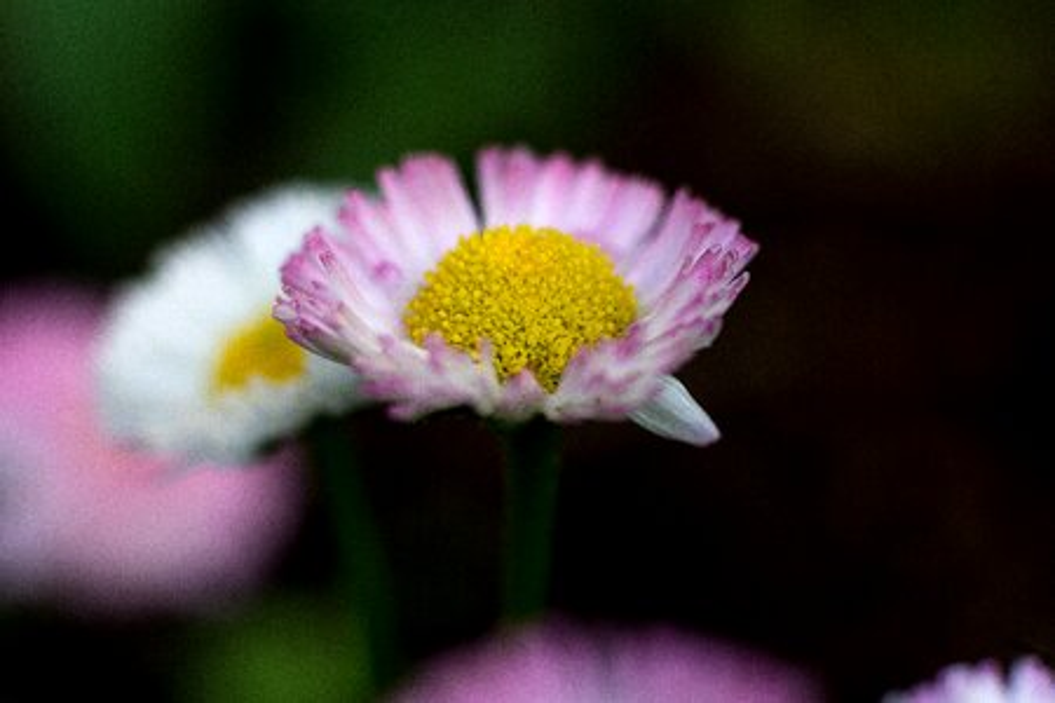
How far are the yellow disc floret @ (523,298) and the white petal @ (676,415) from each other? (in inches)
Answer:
0.4 inches.
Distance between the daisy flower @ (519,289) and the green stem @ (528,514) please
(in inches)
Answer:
0.4 inches.
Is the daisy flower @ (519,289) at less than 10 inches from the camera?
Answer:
Yep.
